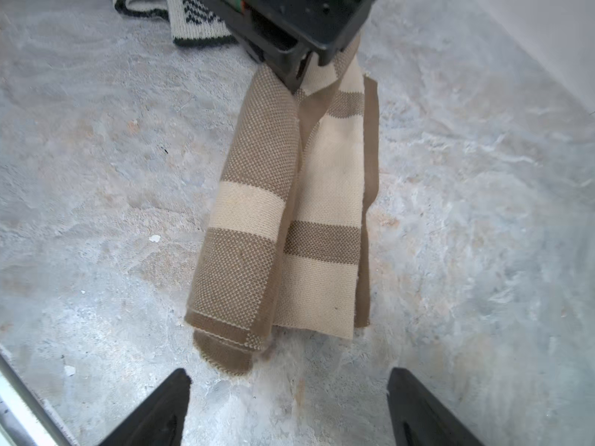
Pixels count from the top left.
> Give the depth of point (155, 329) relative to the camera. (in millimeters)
It's 200 mm away.
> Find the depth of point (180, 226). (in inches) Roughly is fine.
9 in or so.
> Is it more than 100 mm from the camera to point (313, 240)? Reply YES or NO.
YES
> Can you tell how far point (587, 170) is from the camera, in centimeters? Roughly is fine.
Point (587, 170) sits about 36 cm away.
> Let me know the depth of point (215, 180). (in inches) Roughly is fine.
It's 10 in away.
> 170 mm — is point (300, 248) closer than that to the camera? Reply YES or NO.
NO
